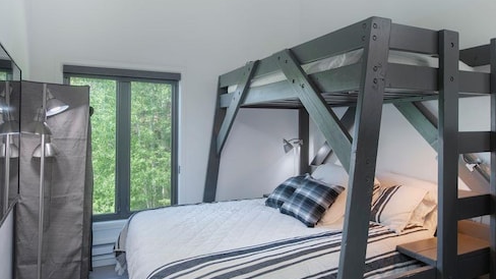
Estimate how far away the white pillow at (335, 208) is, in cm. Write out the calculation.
Edges: (346, 189), (322, 226)
True size ~ 35.8 cm
Apparent size = sqrt((346 - 322)**2 + (226 - 189)**2) = 44 px
Focal length ~ 320 px
Depth = focal length * true size / apparent size = 320 * 35.8 / 44 = 260.4 cm
